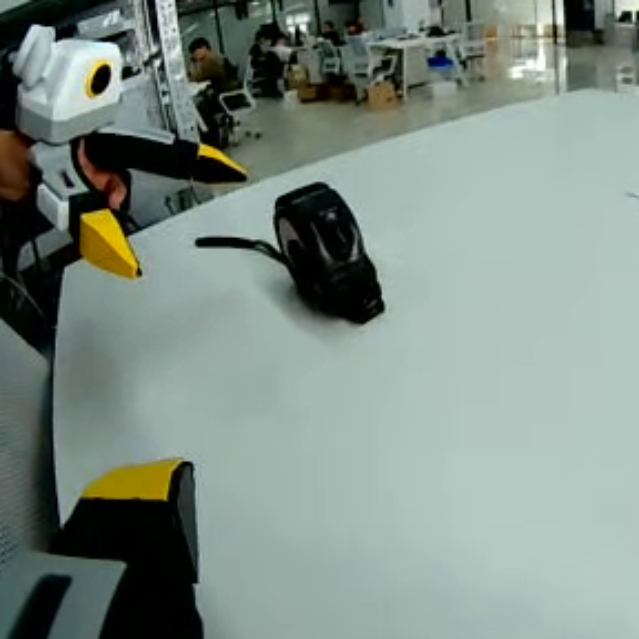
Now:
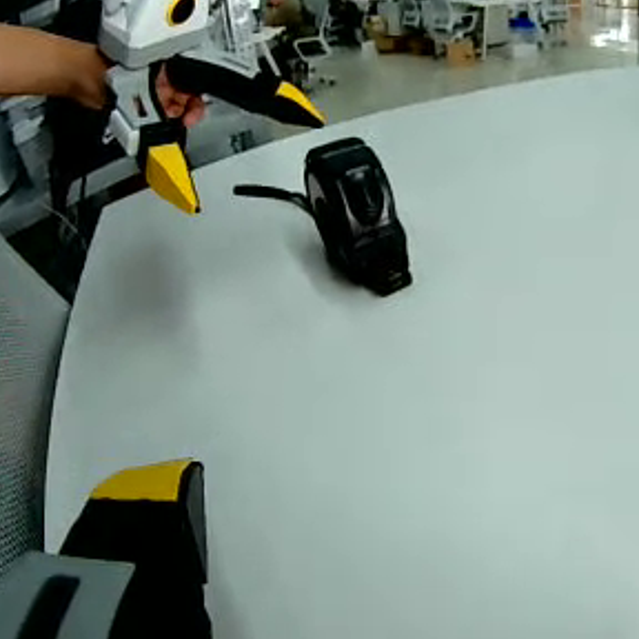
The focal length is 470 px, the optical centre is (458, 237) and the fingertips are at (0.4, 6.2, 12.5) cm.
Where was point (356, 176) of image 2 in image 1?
[328, 216]
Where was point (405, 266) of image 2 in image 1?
[378, 295]
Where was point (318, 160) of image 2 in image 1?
[288, 206]
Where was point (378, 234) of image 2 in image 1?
[350, 268]
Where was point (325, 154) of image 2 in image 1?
[294, 199]
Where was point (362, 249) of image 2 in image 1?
[337, 283]
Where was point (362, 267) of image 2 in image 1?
[338, 299]
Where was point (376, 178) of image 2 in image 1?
[345, 217]
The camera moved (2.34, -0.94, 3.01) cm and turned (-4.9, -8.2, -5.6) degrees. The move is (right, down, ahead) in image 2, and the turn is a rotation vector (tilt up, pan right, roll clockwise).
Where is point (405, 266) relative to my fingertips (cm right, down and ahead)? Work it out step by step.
In image 1: (378, 295)
Lens distortion: small
Corrected for the turn = (378, 295) rotated by (4.9, 8.2, 5.6) degrees = (443, 249)
Parallax in x = 443 − 405 = 38 px
Pixels from centre = 443 − 458 = -15 px
Depth = (focal length × move right − pixels from centre × move ahead) / parallax = (470 × 2.34 − (-15) × 3.01) / 38 = (1099.8 − (-45.15)) / 38 = 1144.95 / 38 = 30.1 cm
Right of the camera = (x − centre x) × depth / focal length = (405 − 458) × 30.1 / 470 = -3.4 cm
Down from the camera = (y − centre y) × depth / focal length = (266 − 237) × 30.1 / 470 = 1.9 cm
Offset = (right, down, depth) − fingertips = (-3.4, 1.9, 30.1) − (0.4, 6.2, 12.5) = (-3.8, -4.3, 17.6) cm
Would closing now pinch that exact spot? no
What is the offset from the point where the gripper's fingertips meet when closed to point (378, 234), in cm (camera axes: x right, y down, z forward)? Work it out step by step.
In image 1: (350, 268)
Lens distortion: small
Corrected for the turn = (350, 268) rotated by (4.9, 8.2, 5.6) degrees = (419, 220)
Parallax in x = 419 − 378 = 41 px
Pixels from centre = 419 − 458 = -39 px
Depth = (focal length × move right − pixels from centre × move ahead) / parallax = (470 × 2.34 − (-39) × 3.01) / 41 = (1099.8 − (-117.39)) / 41 = 1217.19 / 41 = 29.7 cm
Right of the camera = (x − centre x) × depth / focal length = (378 − 458) × 29.7 / 470 = -5.1 cm
Down from the camera = (y − centre y) × depth / focal length = (234 − 237) × 29.7 / 470 = -0.2 cm
Offset = (right, down, depth) − fingertips = (-5.1, -0.2, 29.7) − (0.4, 6.2, 12.5) = (-5.5, -6.4, 17.2) cm
Would closing now pinch that exact spot? no
